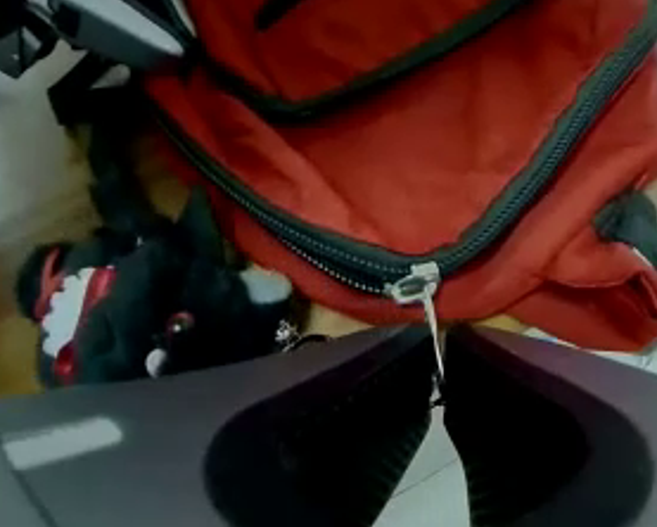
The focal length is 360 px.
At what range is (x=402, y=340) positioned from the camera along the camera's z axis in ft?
0.34

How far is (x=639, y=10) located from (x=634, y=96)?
0.152 feet

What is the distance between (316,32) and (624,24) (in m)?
0.16

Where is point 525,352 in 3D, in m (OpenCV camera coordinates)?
(0.045, 0.024, 0.079)

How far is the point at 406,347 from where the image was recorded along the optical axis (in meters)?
0.10

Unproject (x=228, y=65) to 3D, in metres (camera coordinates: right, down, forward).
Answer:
(-0.062, -0.107, 0.188)

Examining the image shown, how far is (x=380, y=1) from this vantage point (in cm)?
15.8

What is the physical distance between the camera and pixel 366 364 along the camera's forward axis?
0.09 meters

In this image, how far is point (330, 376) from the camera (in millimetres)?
78

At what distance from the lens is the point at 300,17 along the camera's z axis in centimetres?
17.3

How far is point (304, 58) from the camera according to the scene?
17.6cm

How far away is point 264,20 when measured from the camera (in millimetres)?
180

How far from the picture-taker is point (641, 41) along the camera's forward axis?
0.320 feet

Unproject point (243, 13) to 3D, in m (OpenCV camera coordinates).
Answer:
(-0.059, -0.140, 0.183)
